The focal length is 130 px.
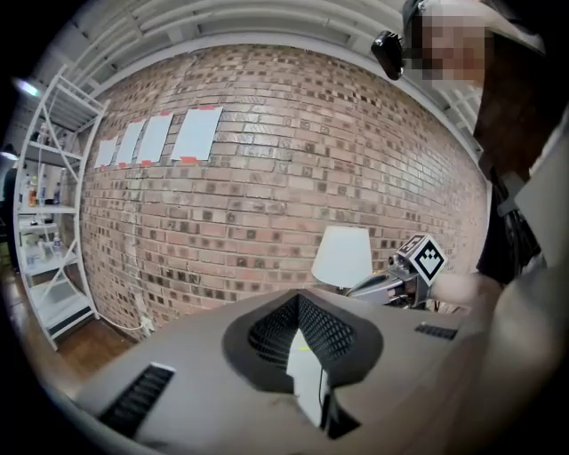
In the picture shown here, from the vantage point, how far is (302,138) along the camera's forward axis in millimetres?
560

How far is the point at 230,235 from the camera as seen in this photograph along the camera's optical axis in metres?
0.534

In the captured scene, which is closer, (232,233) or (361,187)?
(232,233)

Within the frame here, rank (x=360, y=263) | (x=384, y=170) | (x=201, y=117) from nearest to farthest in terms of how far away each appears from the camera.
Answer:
(x=360, y=263)
(x=201, y=117)
(x=384, y=170)

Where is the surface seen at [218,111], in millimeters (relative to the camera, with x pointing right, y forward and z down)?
(-371, 491, -549)

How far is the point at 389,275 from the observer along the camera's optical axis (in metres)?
0.217

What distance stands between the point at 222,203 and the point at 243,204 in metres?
0.090

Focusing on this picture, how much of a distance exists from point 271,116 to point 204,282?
0.835 metres

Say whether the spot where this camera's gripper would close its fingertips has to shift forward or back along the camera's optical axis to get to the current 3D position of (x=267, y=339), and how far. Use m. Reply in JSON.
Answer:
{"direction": "back", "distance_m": 0.051}

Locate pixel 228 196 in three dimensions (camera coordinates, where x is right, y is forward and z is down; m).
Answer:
(-0.279, 0.528, -0.112)

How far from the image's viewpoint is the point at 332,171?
0.589m

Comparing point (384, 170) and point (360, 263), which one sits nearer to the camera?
point (360, 263)

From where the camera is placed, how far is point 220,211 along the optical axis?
1.719 feet

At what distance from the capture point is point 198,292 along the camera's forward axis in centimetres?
51.6

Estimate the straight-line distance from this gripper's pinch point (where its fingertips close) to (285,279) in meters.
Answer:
0.512

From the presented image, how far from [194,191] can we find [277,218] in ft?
1.285

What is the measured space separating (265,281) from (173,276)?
1.501 feet

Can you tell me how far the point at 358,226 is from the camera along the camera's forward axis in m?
0.621

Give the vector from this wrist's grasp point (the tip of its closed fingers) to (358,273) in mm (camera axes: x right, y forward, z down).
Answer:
(179, 244, 92)

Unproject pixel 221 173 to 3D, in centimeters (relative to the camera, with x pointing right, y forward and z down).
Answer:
(-31.0, 51.6, -21.3)

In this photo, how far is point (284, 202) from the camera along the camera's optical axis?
564mm

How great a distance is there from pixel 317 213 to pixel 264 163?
318 mm

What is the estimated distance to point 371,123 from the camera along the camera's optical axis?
61.4 centimetres

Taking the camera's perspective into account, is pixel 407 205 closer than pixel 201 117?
No

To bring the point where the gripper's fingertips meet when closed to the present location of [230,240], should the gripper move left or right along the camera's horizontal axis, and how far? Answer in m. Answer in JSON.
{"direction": "left", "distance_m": 0.277}

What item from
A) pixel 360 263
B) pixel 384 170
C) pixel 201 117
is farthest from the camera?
pixel 384 170

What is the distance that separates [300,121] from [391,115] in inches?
26.92
